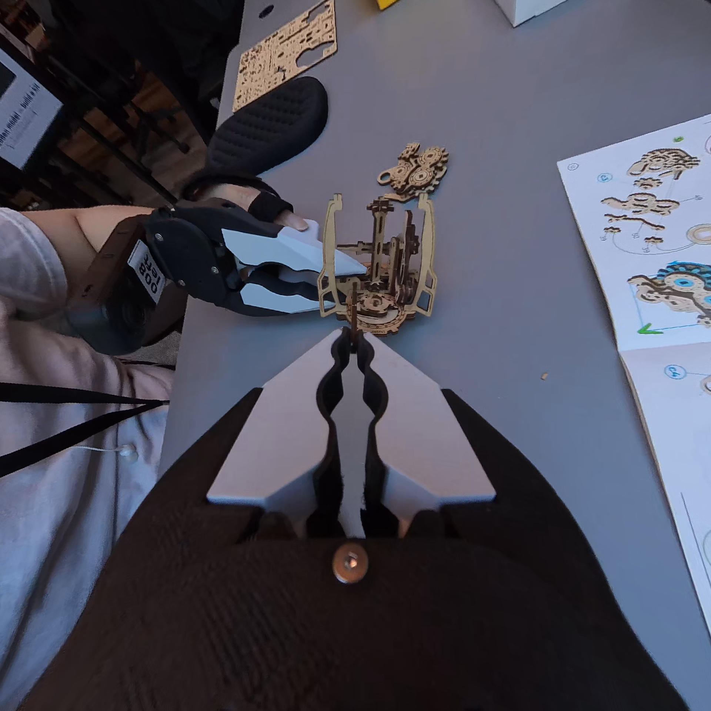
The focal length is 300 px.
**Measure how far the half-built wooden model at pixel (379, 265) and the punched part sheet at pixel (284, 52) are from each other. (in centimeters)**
Estimated: 50.5 cm.

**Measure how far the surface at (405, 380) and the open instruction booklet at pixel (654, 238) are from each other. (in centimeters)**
Estimated: 19.4 cm.

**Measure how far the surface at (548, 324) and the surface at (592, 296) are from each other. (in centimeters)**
Estimated: 3.0 cm.

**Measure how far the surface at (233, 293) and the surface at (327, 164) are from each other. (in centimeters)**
Estimated: 19.3 cm.

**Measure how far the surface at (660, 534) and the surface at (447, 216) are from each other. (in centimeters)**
Estimated: 23.3 cm.

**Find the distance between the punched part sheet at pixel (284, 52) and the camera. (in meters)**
The punched part sheet at pixel (284, 52) sits about 0.459 m away.

